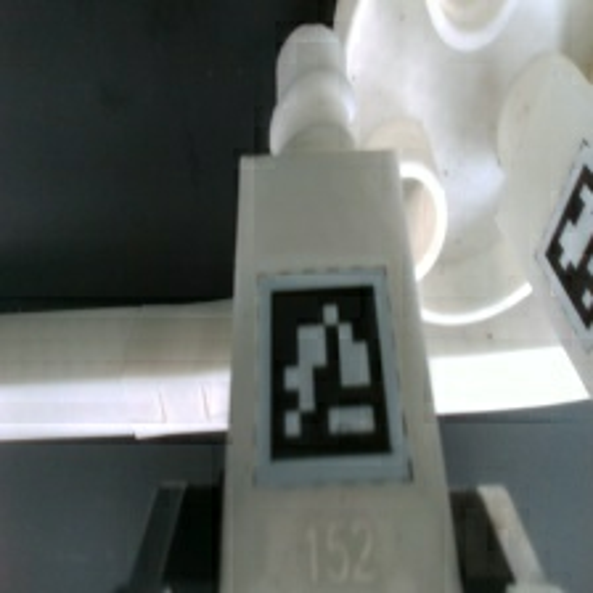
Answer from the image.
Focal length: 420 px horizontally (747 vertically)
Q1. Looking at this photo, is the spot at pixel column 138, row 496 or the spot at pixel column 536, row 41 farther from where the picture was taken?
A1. the spot at pixel column 138, row 496

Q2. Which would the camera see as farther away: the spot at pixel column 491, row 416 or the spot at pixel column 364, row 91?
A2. the spot at pixel column 491, row 416

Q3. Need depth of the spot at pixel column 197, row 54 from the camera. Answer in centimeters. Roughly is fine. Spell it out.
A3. seventeen centimetres

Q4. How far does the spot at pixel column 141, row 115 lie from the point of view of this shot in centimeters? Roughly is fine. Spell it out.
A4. eighteen centimetres

